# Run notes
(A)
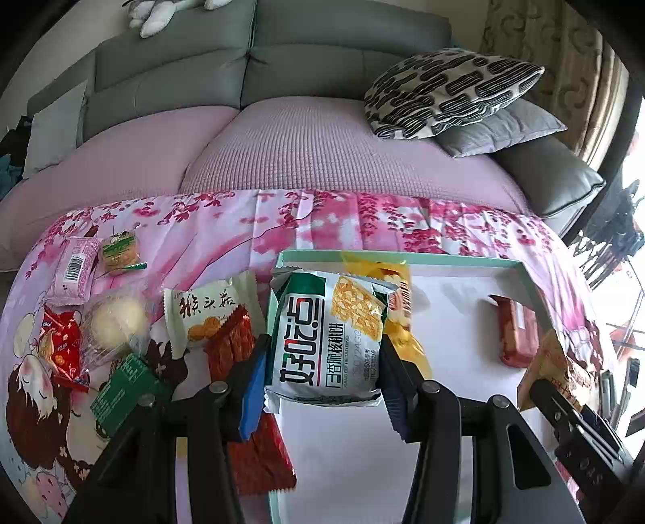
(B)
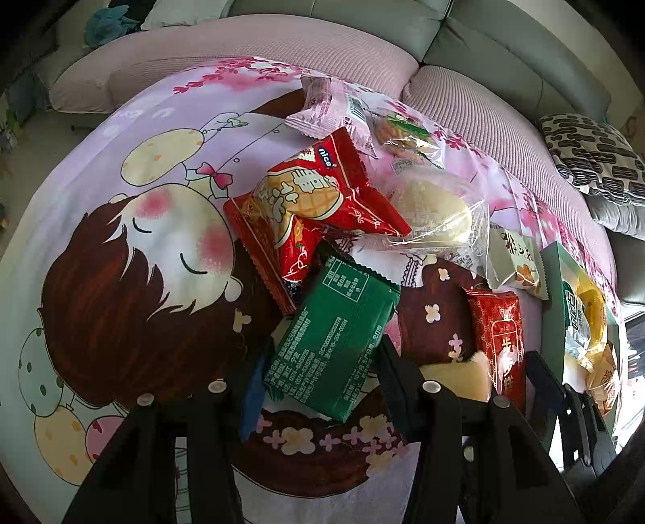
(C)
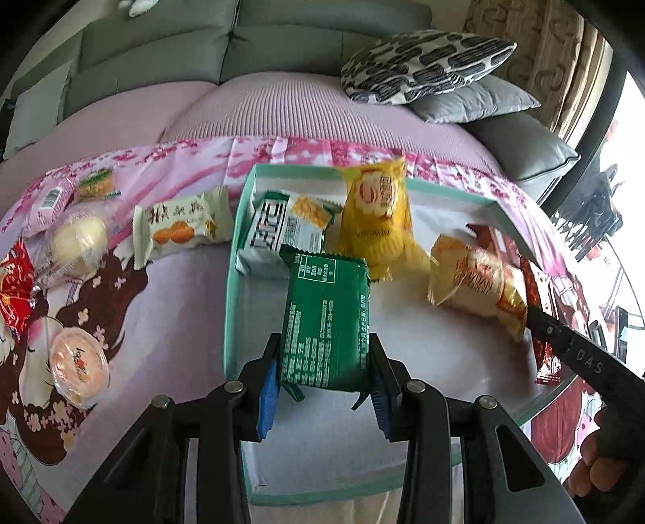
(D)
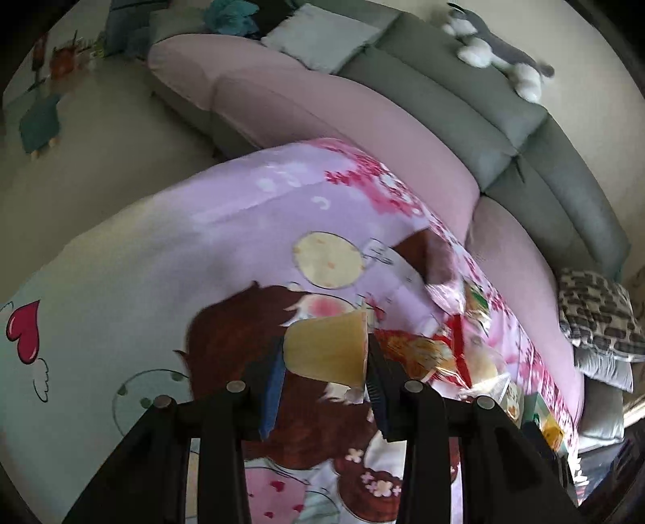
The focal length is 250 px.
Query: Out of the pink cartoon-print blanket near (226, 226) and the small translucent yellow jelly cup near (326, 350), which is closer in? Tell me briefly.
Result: The small translucent yellow jelly cup, I think.
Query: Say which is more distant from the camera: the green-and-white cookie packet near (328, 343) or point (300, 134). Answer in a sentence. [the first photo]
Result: Point (300, 134) is farther.
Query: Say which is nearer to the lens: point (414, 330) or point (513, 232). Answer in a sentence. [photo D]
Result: Point (414, 330) is in front.
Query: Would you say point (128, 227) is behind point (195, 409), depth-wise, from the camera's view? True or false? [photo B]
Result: true
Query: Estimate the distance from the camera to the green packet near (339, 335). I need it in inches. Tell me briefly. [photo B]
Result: About 4.1 inches from the camera.
